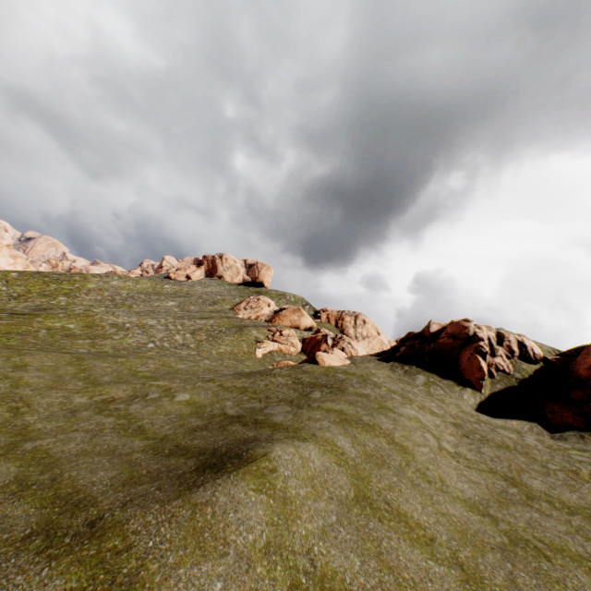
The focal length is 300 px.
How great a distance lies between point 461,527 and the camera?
8008 mm

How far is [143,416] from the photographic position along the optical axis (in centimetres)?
1331

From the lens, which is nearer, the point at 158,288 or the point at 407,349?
the point at 407,349

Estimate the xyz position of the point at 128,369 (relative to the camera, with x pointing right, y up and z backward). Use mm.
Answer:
(-11960, -5334, -21203)

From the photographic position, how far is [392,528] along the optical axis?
23.7 feet

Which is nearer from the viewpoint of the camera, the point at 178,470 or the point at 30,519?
the point at 30,519

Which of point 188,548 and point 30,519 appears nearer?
point 188,548

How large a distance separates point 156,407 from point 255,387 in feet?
19.1

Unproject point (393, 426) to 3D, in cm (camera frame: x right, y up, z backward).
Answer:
(423, -562, -1270)

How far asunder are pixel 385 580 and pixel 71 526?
6208mm

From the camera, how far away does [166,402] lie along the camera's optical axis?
50.5 feet

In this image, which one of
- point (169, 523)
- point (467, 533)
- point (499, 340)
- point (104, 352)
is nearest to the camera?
point (169, 523)

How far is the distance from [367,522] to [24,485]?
8581mm

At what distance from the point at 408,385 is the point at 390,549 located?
590 inches

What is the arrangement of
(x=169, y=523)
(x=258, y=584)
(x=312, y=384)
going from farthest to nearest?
(x=312, y=384) → (x=169, y=523) → (x=258, y=584)

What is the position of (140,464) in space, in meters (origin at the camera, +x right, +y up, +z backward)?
(-4.46, -4.88, -8.52)

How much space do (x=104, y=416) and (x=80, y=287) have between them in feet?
196

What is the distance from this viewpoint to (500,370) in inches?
885

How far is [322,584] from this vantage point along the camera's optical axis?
17.9ft

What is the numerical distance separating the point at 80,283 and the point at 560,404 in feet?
250

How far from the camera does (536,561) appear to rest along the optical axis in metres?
7.25

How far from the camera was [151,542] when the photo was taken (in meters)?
5.26

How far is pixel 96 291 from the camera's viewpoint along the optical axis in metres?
61.1
